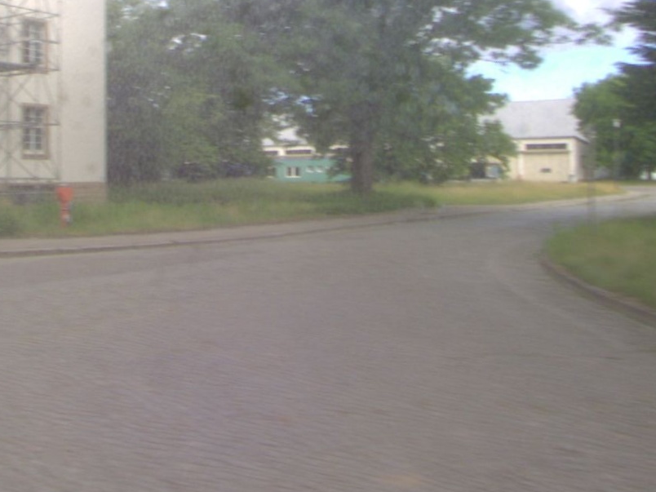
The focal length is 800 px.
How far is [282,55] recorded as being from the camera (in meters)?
25.4

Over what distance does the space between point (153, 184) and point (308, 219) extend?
67.4ft

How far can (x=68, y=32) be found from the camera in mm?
33128

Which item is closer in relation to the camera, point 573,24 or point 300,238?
point 300,238

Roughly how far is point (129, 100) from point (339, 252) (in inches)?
1520

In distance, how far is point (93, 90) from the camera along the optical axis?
3465 centimetres

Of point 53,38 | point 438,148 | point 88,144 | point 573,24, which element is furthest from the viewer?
point 438,148

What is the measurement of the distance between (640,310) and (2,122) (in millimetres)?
26688

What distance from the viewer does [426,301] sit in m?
10.4

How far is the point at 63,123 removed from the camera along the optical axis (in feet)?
109

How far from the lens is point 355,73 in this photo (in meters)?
28.5

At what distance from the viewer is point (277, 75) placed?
25.2 meters

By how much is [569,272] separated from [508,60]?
25.5m

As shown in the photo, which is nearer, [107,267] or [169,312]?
[169,312]

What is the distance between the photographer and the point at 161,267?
41.4 feet

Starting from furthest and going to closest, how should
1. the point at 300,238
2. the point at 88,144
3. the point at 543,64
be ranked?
the point at 543,64
the point at 88,144
the point at 300,238

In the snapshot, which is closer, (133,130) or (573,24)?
(573,24)

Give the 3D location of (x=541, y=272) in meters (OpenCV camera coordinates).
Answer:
(3.51, 0.39, 14.64)

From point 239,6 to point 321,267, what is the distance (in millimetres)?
17297

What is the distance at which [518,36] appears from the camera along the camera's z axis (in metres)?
31.3

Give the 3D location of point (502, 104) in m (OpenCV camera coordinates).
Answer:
(7.08, -5.71, 34.94)

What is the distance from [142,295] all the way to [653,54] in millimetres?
17600

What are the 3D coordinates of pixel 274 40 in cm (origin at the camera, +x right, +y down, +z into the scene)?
(-192, -708, 2851)
